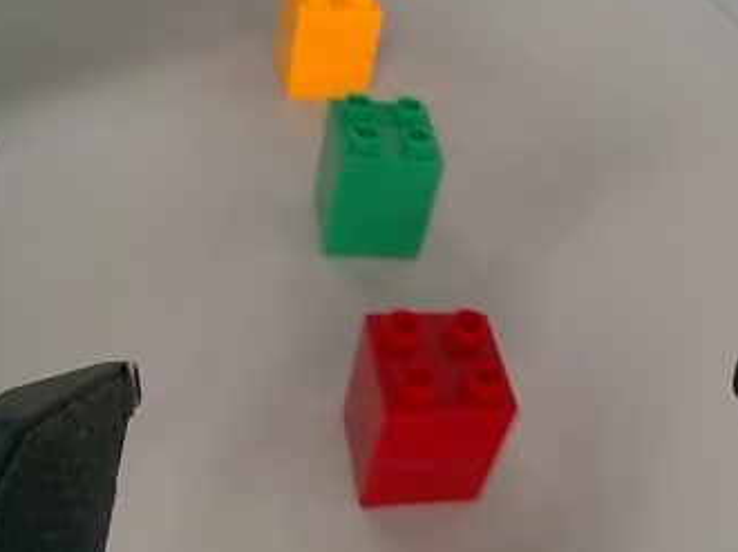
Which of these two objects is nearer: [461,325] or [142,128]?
[461,325]

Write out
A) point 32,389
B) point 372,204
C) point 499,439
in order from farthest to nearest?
point 372,204, point 499,439, point 32,389

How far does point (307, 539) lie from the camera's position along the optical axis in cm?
20.5

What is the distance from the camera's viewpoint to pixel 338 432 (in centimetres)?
22.9

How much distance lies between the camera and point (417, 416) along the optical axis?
0.630 ft

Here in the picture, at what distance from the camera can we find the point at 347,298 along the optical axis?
0.265 metres

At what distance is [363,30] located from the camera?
0.318 metres

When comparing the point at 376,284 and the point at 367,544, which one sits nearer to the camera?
the point at 367,544

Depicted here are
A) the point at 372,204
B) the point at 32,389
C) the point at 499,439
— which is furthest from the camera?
the point at 372,204

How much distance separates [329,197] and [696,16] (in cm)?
28.4

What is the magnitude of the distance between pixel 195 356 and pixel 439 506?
76 millimetres

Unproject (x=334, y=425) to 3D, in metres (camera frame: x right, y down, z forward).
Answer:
(-0.009, 0.039, 0.230)

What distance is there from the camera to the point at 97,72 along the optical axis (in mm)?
326

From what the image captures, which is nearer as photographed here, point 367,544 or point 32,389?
point 32,389

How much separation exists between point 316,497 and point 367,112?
11.6 cm

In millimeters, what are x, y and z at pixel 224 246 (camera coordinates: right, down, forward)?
(-44, -9, 272)

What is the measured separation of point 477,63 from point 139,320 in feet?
0.650

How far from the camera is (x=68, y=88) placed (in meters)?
0.317

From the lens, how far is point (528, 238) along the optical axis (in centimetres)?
29.9

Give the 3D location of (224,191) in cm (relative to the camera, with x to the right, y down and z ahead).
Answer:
(-4.7, -2.8, 29.0)

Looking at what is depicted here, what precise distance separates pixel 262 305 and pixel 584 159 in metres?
0.150

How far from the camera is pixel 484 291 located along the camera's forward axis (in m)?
0.276

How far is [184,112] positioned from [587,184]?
0.148 m
